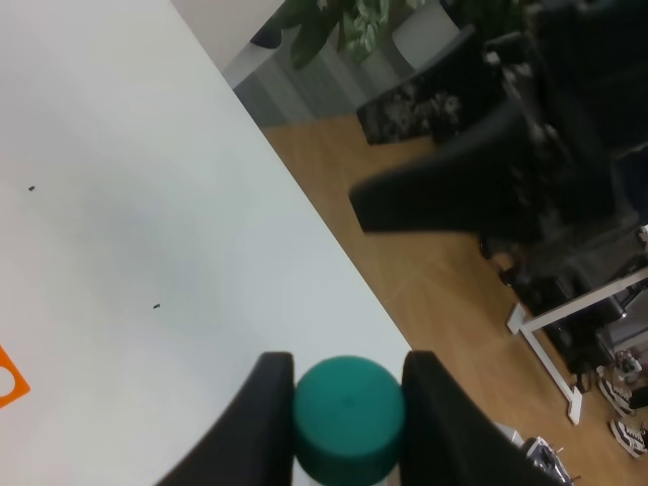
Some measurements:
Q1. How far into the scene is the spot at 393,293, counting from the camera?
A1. ~2313 mm

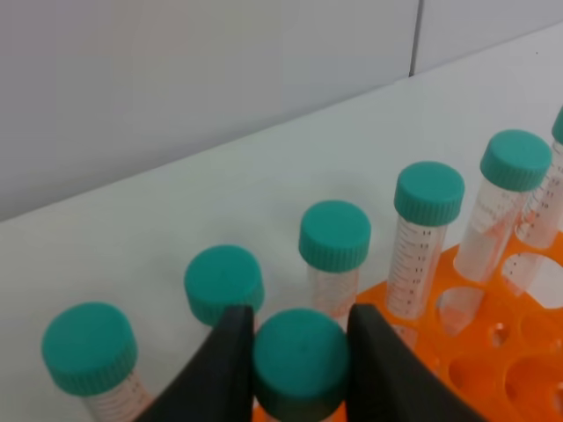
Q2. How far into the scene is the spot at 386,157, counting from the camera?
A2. ~361 mm

